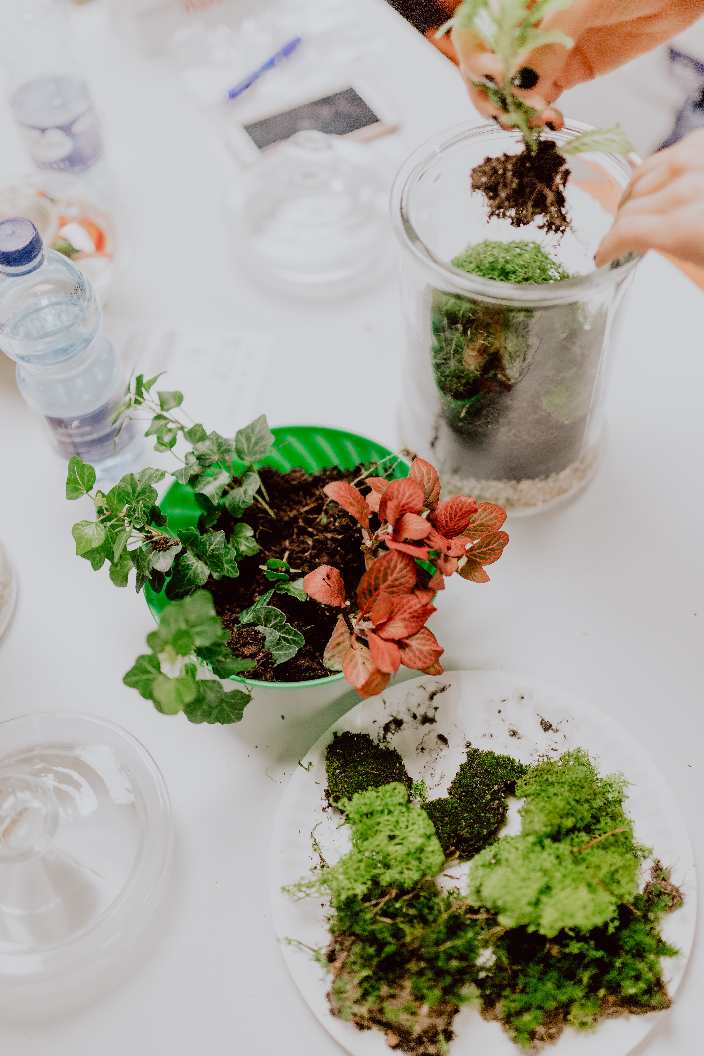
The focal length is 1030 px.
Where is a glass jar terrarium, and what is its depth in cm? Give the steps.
Pixel: (506, 334)
Opposite edges: (493, 125), (515, 511)
Span in the image = sqrt((515 - 493)^2 + (511 - 125)^2) = 387 px
Physical span ≈ 23.1 cm
Depth = focal length * physical span / span in the image = 1030 * 23.1 / 387 = 61.5 cm
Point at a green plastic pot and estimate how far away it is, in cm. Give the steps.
Pixel: (284, 459)
Opposite edges: (231, 681), (316, 426)
Span in the image = sqrt((316 - 231)^2 + (681 - 426)^2) = 269 px
Physical span ≈ 17.3 cm
Depth = focal length * physical span / span in the image = 1030 * 17.3 / 269 = 66.2 cm
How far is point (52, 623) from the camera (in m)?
0.658
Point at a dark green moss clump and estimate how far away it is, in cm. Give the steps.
Pixel: (582, 971)
Opposite edges: (482, 1015), (679, 903)
Span in the image = sqrt((679 - 482)^2 + (1015 - 903)^2) = 227 px
Physical span ≈ 11.4 cm
Depth = focal length * physical span / span in the image = 1030 * 11.4 / 227 = 51.7 cm
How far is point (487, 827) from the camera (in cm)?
55.7
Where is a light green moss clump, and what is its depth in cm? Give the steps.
Pixel: (563, 852)
Opposite edges: (516, 926), (601, 778)
Span in the image = sqrt((601 - 516)^2 + (926 - 778)^2) = 171 px
Physical span ≈ 8.9 cm
Depth = focal length * physical span / span in the image = 1030 * 8.9 / 171 = 53.6 cm
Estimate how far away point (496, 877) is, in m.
0.529
